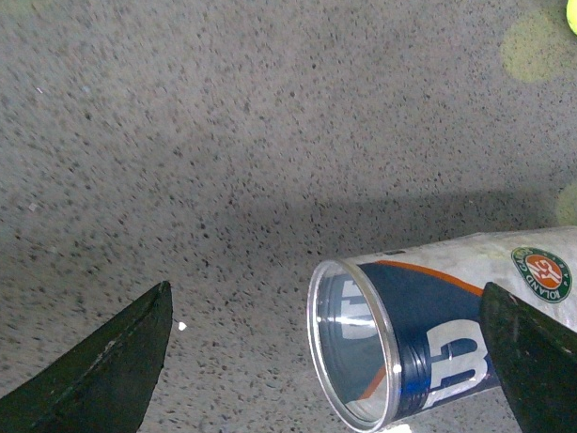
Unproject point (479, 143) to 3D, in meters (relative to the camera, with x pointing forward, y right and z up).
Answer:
(0.274, 0.140, 0.054)

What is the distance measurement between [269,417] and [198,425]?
0.04 m

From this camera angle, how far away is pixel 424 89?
26.6 cm

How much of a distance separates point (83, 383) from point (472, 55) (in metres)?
0.33

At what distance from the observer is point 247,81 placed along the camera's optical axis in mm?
221

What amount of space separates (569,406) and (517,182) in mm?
246

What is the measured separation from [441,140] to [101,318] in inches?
9.25

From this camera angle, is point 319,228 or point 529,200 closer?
point 319,228

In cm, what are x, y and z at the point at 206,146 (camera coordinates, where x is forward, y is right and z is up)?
(20.5, -4.5, 3.8)

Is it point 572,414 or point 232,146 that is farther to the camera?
point 232,146

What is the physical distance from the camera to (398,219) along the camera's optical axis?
0.777 feet

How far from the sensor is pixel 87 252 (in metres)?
0.17

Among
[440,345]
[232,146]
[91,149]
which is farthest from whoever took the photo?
[232,146]

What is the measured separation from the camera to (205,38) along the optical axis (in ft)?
0.71

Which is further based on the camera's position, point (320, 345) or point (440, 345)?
point (320, 345)

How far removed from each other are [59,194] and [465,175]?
249 mm

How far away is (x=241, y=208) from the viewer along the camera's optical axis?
0.20 metres

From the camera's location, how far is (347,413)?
0.17m

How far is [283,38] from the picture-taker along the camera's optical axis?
0.24 metres

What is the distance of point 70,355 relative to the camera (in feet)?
0.23

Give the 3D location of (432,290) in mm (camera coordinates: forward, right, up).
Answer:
(149, 58, -30)

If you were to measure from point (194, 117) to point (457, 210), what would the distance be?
0.592 ft

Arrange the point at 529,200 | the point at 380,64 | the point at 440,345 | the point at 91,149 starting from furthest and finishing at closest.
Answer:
the point at 529,200
the point at 380,64
the point at 91,149
the point at 440,345
